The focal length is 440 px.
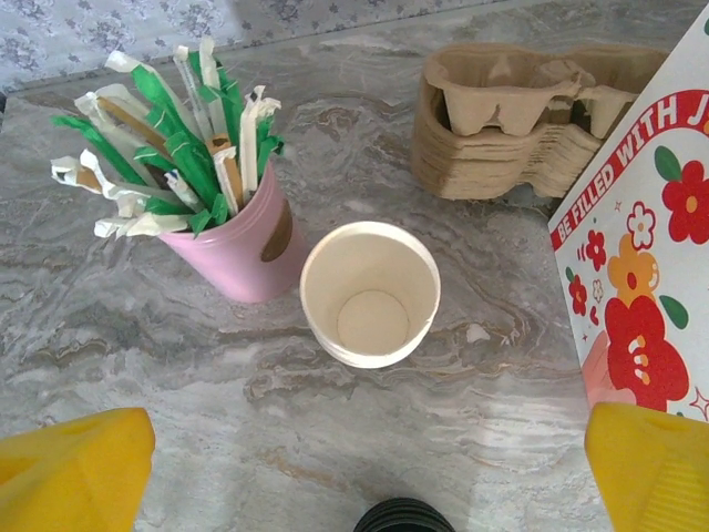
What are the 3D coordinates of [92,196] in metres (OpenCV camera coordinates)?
(-0.312, -0.082, 0.502)

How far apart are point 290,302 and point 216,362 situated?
9.2 centimetres

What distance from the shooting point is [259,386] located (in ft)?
1.342

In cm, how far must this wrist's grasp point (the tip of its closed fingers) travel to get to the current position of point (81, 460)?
5.3

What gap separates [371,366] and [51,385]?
0.342m

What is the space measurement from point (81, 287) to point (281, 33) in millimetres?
407

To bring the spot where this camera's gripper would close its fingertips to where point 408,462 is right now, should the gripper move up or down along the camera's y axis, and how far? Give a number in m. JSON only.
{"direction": "down", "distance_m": 0.135}

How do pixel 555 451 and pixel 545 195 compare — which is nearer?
pixel 555 451

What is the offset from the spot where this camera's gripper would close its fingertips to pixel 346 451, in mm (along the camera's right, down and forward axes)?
(-13, 128, 290)

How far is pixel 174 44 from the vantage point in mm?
572

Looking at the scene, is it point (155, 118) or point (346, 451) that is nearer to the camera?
point (155, 118)

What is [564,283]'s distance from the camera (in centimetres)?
41.9

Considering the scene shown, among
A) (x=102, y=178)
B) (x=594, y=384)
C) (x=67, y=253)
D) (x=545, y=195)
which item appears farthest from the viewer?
(x=67, y=253)

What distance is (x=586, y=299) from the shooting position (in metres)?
0.376

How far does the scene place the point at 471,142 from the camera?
1.112ft

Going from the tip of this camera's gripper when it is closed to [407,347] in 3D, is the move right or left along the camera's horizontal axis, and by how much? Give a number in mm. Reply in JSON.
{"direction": "right", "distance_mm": 27}

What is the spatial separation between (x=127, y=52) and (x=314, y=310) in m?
0.507

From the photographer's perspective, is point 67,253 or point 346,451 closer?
point 346,451

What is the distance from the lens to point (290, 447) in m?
0.388

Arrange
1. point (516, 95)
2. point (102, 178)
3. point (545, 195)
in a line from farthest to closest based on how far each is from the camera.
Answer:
point (545, 195) > point (516, 95) > point (102, 178)

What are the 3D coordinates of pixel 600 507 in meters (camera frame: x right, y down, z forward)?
(0.198, 0.198, 0.354)

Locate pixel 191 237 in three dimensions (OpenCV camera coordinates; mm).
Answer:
(-116, -20, 299)

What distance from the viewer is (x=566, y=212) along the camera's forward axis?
0.403 m

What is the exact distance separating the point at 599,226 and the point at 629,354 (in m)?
0.100

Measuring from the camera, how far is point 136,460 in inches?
3.51

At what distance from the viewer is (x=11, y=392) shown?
0.424m

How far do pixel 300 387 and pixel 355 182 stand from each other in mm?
226
